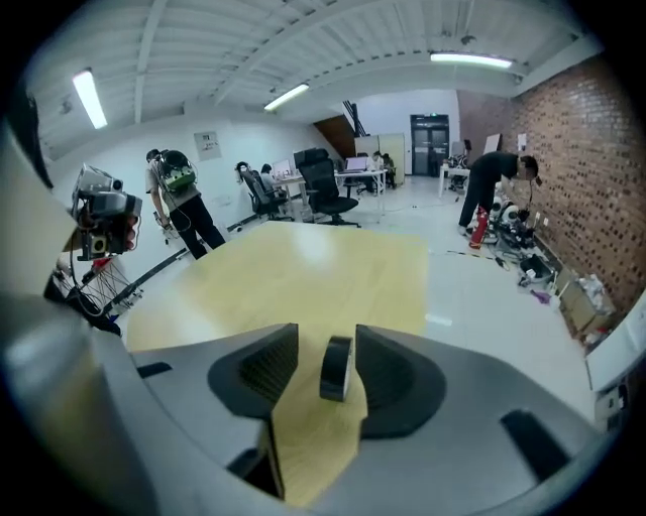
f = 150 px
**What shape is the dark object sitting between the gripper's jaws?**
It looks like a short, round disc or ring standing on its edge.

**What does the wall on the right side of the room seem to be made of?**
Brick

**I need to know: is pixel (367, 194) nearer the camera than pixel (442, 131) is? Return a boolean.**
True

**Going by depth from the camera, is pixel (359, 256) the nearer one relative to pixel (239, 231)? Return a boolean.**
True

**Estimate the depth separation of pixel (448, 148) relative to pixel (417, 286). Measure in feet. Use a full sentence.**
Taking pixel (417, 286) as the reference, pixel (448, 148) is farther away by 14.8 feet.

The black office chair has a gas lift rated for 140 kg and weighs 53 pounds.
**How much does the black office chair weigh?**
The black office chair weighs 53 pounds.

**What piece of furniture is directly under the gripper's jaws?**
Table

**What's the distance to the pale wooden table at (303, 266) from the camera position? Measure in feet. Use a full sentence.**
The pale wooden table at (303, 266) is at a depth of 1.0 feet.

